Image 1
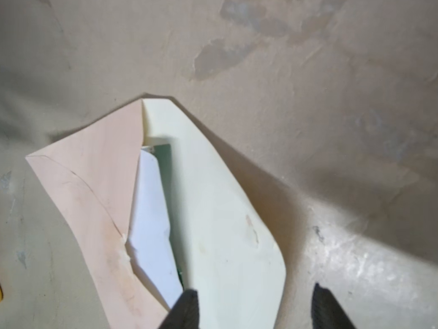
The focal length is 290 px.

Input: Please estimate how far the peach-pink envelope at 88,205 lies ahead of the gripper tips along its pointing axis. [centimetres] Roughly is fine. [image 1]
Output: 10
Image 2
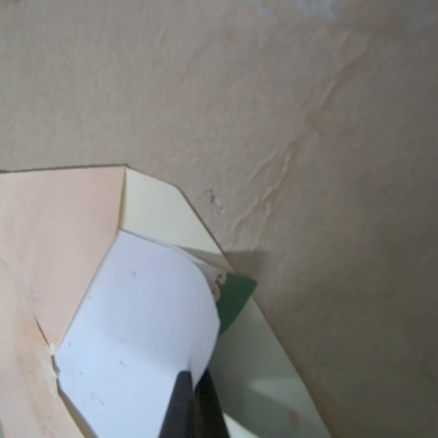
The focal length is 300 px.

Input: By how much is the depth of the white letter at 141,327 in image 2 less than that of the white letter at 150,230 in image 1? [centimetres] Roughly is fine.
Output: 7
